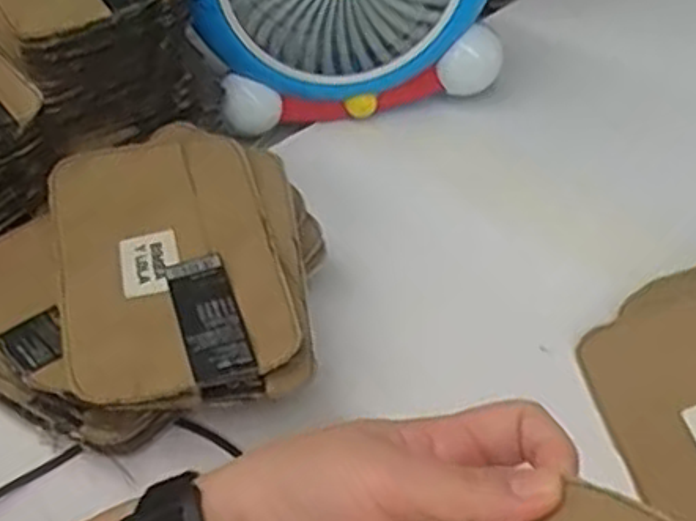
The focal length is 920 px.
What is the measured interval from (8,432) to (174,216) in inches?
6.39

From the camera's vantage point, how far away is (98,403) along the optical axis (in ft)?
1.576

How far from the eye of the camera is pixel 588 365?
1.852ft

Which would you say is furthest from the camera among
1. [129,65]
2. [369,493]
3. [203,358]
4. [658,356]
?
[129,65]

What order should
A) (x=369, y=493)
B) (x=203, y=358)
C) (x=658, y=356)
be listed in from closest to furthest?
(x=369, y=493)
(x=203, y=358)
(x=658, y=356)

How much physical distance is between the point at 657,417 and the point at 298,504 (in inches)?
10.84

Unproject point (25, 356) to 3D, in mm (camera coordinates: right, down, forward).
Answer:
(-177, 53, 490)

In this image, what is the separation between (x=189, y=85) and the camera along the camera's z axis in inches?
26.82

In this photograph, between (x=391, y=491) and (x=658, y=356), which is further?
(x=658, y=356)

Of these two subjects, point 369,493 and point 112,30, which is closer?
point 369,493

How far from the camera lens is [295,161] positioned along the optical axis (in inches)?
29.06

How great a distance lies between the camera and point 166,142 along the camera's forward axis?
611 mm

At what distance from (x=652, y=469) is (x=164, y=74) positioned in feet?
1.349

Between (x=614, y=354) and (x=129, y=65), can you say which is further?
(x=129, y=65)

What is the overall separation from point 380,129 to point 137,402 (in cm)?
35.4

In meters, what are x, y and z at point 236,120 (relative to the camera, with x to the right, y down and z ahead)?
(-0.088, -0.111, 0.722)

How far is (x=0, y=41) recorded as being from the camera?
25.44 inches

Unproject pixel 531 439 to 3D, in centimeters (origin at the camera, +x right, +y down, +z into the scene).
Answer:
(6.6, 6.6, 34.8)

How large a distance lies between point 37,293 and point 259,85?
29.0 centimetres

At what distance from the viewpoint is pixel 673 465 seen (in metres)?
0.511

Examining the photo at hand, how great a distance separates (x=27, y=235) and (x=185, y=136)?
0.132 m

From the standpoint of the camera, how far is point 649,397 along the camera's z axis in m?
0.536

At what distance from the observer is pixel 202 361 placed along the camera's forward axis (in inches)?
19.33
